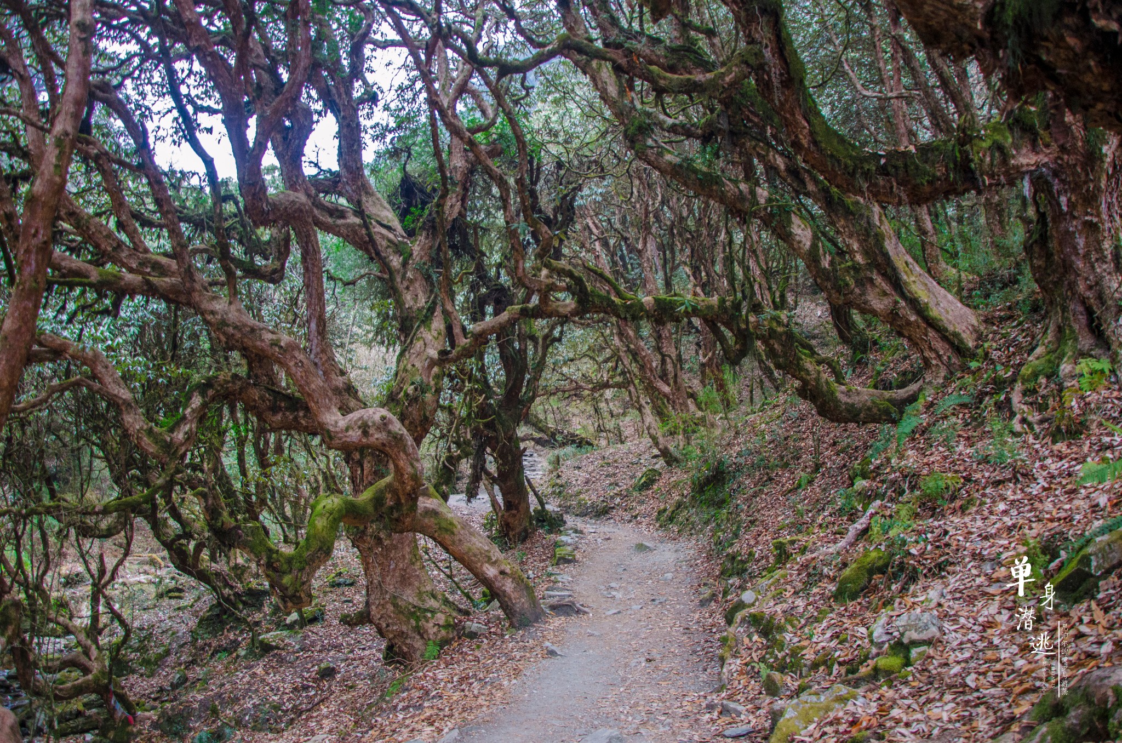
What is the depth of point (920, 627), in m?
4.098
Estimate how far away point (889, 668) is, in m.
4.066
